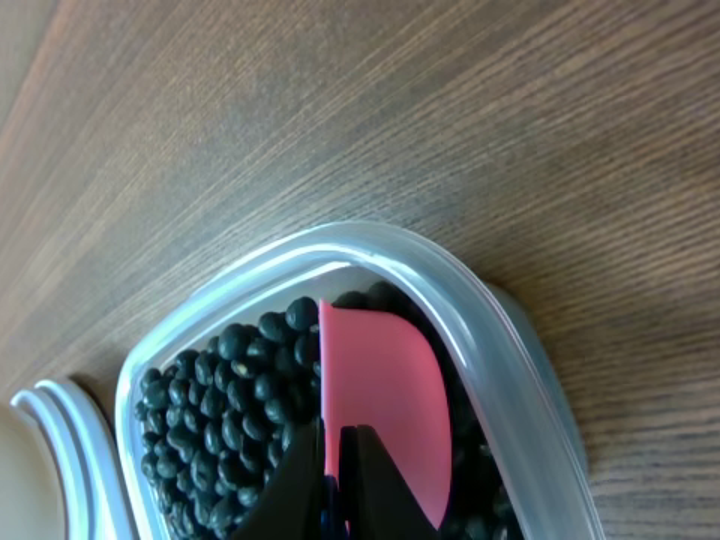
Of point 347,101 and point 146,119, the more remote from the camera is point 146,119.
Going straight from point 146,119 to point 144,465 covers 20.9 centimetres.
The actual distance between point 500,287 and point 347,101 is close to 9.5 centimetres.
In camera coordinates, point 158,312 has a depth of 29.9 centimetres.
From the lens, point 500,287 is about 16.3 centimetres away.
